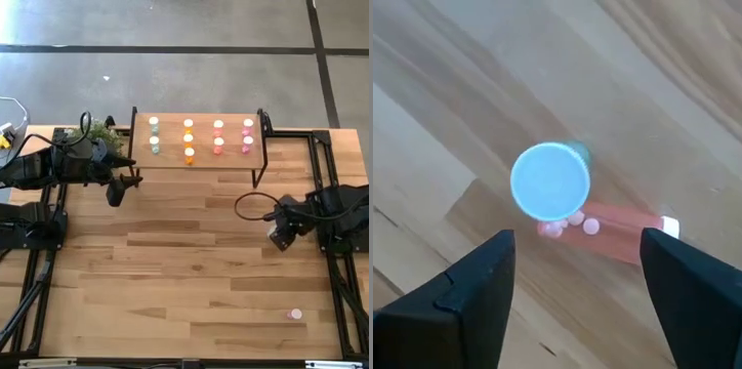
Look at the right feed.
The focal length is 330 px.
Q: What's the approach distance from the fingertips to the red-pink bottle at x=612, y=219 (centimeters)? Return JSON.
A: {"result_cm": 6.0}
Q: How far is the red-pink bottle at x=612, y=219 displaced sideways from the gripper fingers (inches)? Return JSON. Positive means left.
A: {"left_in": -0.8}
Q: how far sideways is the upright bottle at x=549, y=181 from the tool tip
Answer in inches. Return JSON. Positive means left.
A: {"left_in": 0.4}
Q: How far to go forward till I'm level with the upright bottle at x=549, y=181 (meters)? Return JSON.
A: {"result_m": 0.008}
